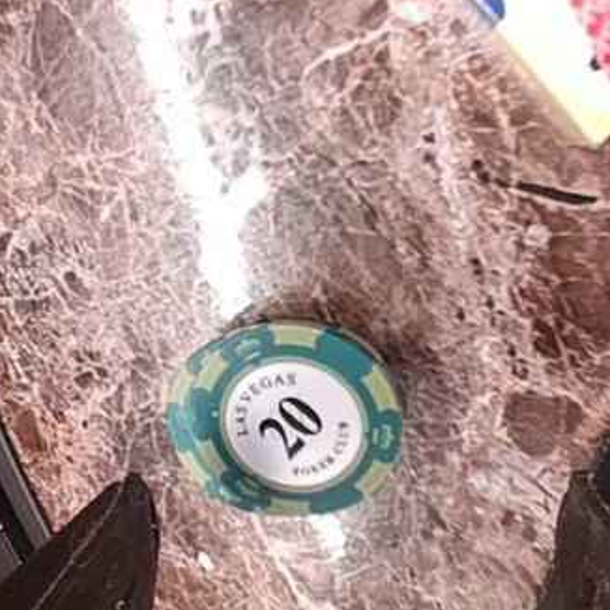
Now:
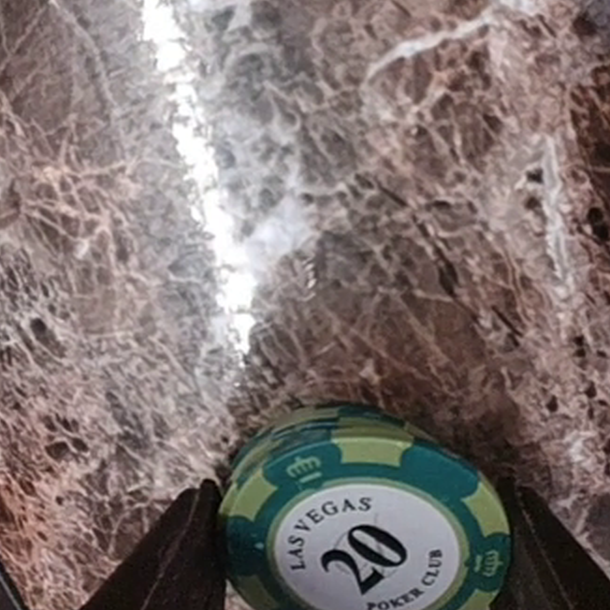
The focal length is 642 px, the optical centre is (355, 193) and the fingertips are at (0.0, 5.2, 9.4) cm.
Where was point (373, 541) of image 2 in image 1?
[297, 412]
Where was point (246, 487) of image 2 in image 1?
[207, 365]
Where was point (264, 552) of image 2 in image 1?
[218, 420]
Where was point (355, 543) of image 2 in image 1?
[284, 412]
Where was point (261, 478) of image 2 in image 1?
[217, 357]
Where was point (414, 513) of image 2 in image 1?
[327, 389]
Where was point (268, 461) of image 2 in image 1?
[223, 344]
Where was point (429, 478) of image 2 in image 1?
[336, 359]
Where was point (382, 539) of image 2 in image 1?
[304, 410]
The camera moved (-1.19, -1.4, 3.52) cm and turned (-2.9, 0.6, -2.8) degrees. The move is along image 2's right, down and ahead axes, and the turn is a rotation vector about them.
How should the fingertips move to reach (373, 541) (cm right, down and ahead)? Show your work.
In image 1: (297, 412)
Lens distortion: too large to triangulate
Depth ≈ 7.8 cm
Right of the camera ≈ 0.2 cm
Down from the camera ≈ 4.7 cm
From the fingertips = (right, down, depth) − fingertips = (0.2, 4.7, 7.8) − (0.0, 5.2, 9.4) = (0.2, -0.5, -1.6) cm
Between the fingers? maybe
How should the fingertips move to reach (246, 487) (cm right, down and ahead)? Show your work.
In image 1: (207, 365)
Lens distortion: too large to triangulate
Depth ≈ 7.8 cm
Right of the camera ≈ -1.4 cm
Down from the camera ≈ 3.9 cm
From the fingertips = (right, down, depth) − fingertips = (-1.4, 3.9, 7.8) − (0.0, 5.2, 9.4) = (-1.4, -1.3, -1.6) cm
Between the fingers? no
